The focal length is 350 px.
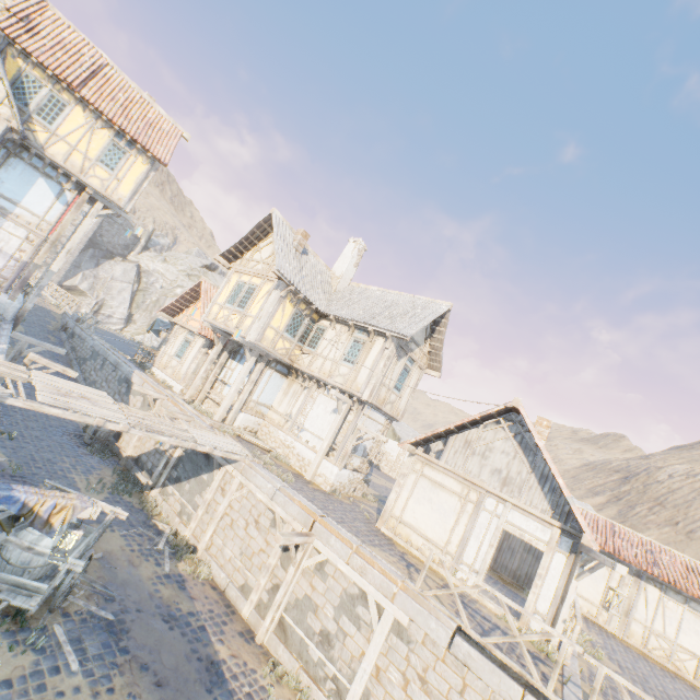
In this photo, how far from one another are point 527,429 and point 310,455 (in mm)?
8695

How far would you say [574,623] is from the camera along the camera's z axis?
9.34 m

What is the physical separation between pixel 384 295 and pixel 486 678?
48.7 feet

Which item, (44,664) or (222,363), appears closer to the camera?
(44,664)

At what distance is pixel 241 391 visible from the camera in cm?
1702

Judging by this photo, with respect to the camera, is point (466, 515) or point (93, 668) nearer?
point (93, 668)

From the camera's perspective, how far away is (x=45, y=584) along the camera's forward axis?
21.9ft

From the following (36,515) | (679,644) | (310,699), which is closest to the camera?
(36,515)

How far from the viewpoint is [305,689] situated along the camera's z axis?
8328 mm

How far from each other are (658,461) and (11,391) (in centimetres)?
9103

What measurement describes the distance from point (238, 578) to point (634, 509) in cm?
6185

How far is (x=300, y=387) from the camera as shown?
17344mm

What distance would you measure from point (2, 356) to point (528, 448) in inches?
636

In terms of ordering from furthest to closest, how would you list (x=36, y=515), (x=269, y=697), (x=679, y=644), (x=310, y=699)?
(x=679, y=644) > (x=310, y=699) > (x=269, y=697) > (x=36, y=515)

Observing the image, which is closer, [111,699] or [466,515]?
[111,699]

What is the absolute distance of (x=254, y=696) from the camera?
25.4ft

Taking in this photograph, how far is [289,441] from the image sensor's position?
1611 centimetres

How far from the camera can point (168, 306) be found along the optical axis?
21.2 metres

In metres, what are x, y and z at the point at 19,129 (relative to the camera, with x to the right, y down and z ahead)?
(-13.03, -8.68, 13.78)

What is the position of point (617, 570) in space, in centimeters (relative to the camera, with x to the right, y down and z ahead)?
(640, 528, 838)

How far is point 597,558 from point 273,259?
15.6m

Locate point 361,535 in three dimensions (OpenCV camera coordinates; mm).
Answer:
(358, 5785, 10922)

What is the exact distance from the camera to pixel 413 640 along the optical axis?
311 inches
